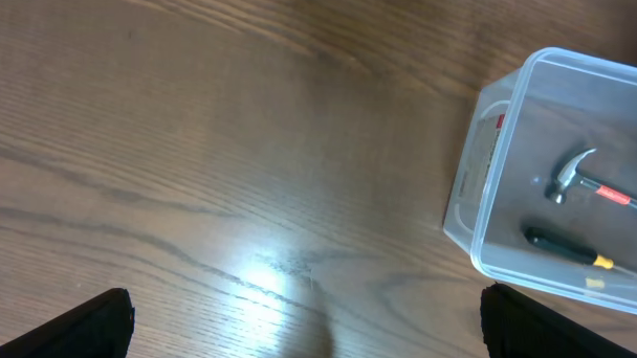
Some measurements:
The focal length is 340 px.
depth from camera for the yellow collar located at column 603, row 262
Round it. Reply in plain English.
Seen from the camera, the yellow collar located at column 603, row 262 lies at a depth of 0.37 m.
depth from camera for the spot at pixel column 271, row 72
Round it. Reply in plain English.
Seen from the camera, the spot at pixel column 271, row 72 lies at a depth of 0.35 m.
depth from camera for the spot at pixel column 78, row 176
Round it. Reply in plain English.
Seen from the camera, the spot at pixel column 78, row 176 lies at a depth of 0.35 m.
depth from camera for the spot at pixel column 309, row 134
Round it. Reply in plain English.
Seen from the camera, the spot at pixel column 309, row 134 lies at a depth of 0.36 m.
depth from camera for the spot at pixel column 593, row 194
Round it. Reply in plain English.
Seen from the camera, the spot at pixel column 593, row 194 lies at a depth of 0.36 m.
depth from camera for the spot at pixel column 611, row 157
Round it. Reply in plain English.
Seen from the camera, the spot at pixel column 611, row 157 lies at a depth of 0.36 m.
